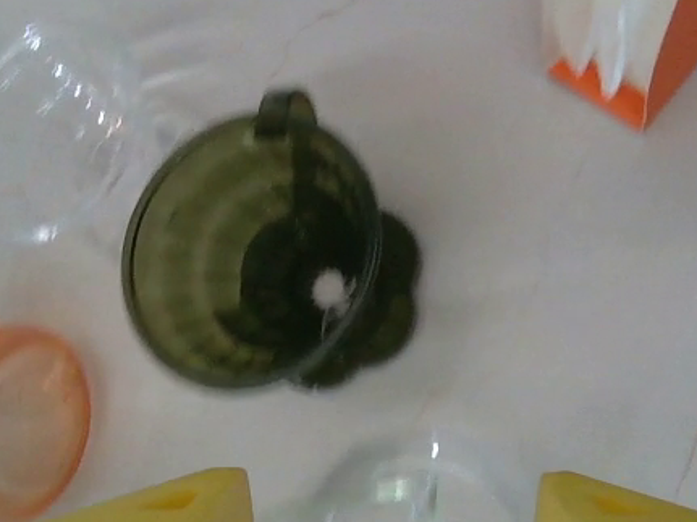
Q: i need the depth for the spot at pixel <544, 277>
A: It's 27.2 cm away.
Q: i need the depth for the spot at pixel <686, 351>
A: It's 24.5 cm away.
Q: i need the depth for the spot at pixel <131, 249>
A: It's 24.9 cm away.
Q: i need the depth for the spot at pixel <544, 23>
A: It's 25.8 cm away.
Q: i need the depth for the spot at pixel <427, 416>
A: It's 27.6 cm away.
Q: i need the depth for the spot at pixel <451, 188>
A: It's 29.8 cm away.
